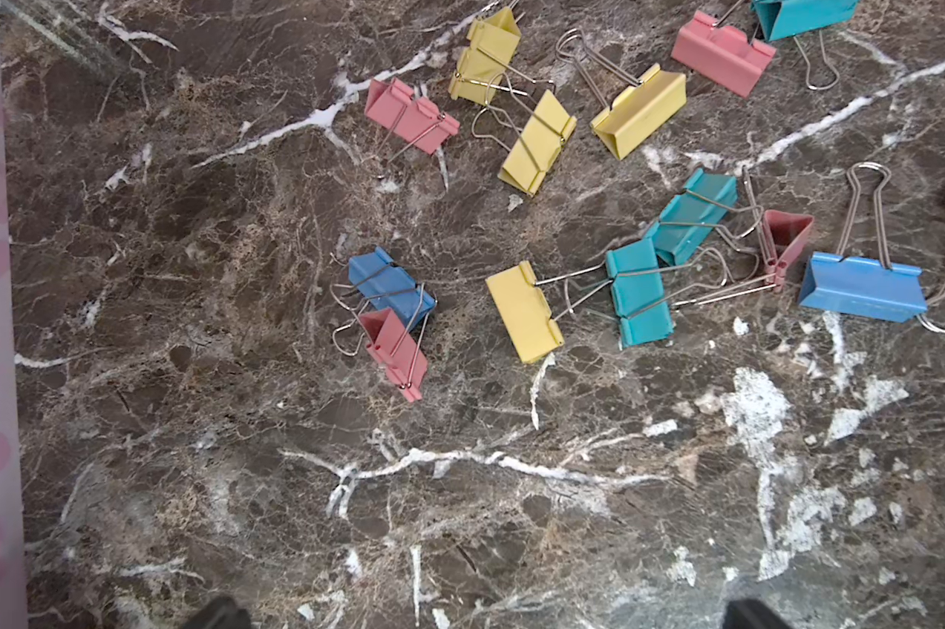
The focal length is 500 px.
True or false: from the camera, it is false that the blue binder clip at column 859, row 285 is right of the pink clip at column 715, row 51?
A) true
B) false
B) false

Which side edge, left or right, would the teal binder clip at column 631, row 264 leave the frame through if it took the shortest horizontal path out?
A) right
B) left
A) right

Which direction, right or left, do you sweep the teal binder clip at column 631, row 264 to get it closer to the gripper, as the camera sees it?
A) left
B) right
A) left

In normalised coordinates running from -1 at the left edge to +1 at the right edge, is the blue binder clip at column 859, row 285's horizontal coordinate negative or positive?
A) positive
B) negative
A) positive

Could a small leftward step, from the camera's view, help line the gripper up with the pink clip at column 715, row 51?
A) yes
B) no
B) no

In image coordinates where y increases downward, which object has the bigger y value: the teal binder clip at column 631, row 264 or the pink clip at column 715, row 51?
A) the teal binder clip
B) the pink clip
A) the teal binder clip

